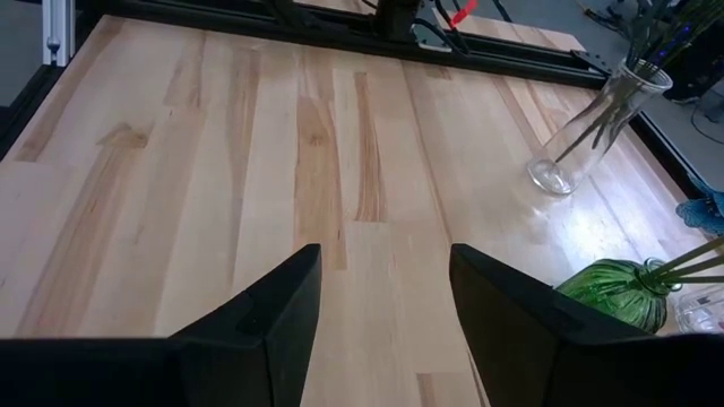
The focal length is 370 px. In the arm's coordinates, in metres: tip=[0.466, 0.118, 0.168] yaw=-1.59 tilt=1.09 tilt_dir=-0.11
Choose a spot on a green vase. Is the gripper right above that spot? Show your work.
Green vase: at (614, 286)
Where the gripper would land: (327, 401)
Gap right in the picture ≈ 0.208 m
Gap up in the picture ≈ 0.076 m
Picture right, in the arm's axes = (cos(yaw), sin(yaw)) = (cos(-1.59), sin(-1.59)) = (-0.019, -1.000)
Picture up, in the arm's axes = (-sin(yaw), cos(yaw)) = (1.000, -0.019)
Move = gap right * picture right + gap up * picture up = 0.208 * (-0.019, -1.000) + 0.076 * (1.000, -0.019) = (0.072, -0.209) m
Goal = tip + move = (0.466, 0.118) + (0.072, -0.209) = (0.538, -0.091) m
Distance to move = sqrt(0.072^2 + (-0.209)^2) = 0.221 m
Lined up (within 0.02 m)? 0.221 >= 0.02, so no
